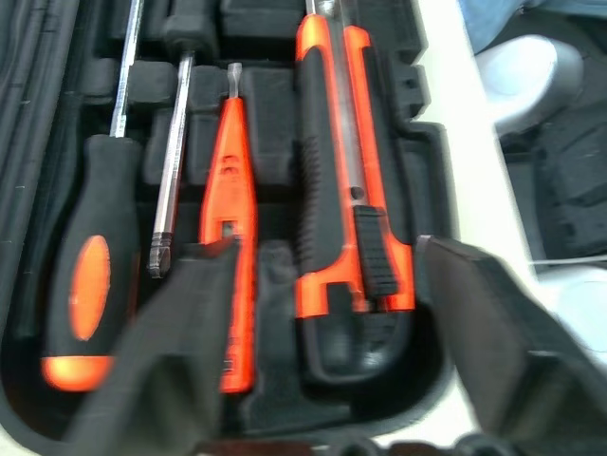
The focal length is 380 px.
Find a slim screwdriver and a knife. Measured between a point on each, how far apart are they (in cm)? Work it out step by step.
Slim screwdriver: at (228, 218), depth ≈ 12.8 cm
Knife: at (347, 172), depth ≈ 13.3 cm
Gap in the image plane ≈ 4.4 cm
Depth gap = 13.3 - 12.8 = 0.5 cm
Straight-line distance = √(gap in the image plane² + depth gap²) = √(4.4² + 0.5²) = 4.4 cm
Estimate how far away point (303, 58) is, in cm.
15.3
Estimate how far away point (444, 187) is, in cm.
13.7
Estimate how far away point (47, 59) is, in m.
0.14
